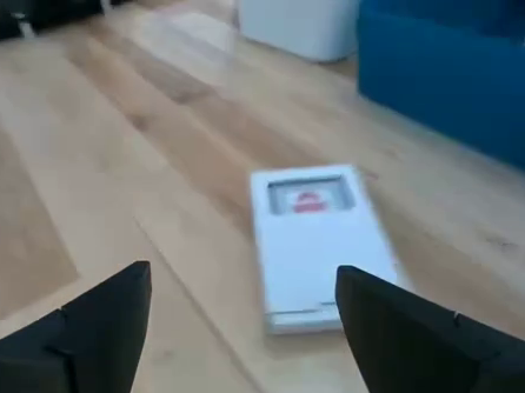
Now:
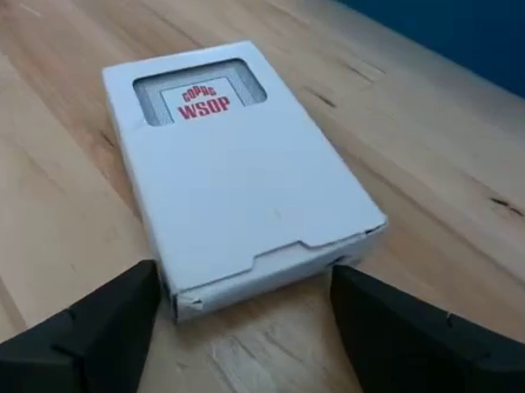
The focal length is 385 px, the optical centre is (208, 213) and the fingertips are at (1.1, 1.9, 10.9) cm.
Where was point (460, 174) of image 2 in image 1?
[469, 224]
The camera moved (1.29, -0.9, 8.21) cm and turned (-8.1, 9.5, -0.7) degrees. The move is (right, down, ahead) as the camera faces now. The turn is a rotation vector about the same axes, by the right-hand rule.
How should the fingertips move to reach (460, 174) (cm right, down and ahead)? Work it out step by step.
Match in image 1: (469, 224)
Lens distortion: small
Corrected for the turn = (469, 224) rotated by (8.1, -9.5, 0.7) degrees = (386, 173)
Shift in x = 386 - 460 = -74 px
Pixels from centre = 386 - 208 = 178 px
Depth = (focal length * move right - pixels from centre * move ahead) / shift = (385 * 1.29 - 178 * 8.21) / (-74) = (496.65 - 1461.38) / (-74) = -964.73 / (-74) = 13.0 cm
Right of the camera = (x - centre x) * depth / focal length = (460 - 208) * 13.0 / 385 = 8.5 cm
Down from the camera = (y - centre y) * depth / focal length = (174 - 213) * 13.0 / 385 = -1.3 cm
From the fingertips = (right, down, depth) - fingertips = (8.5, -1.3, 13.0) - (1.1, 1.9, 10.9) = (7.4, -3.2, 2.1) cm
Would the fingertips close on that exact spot? no
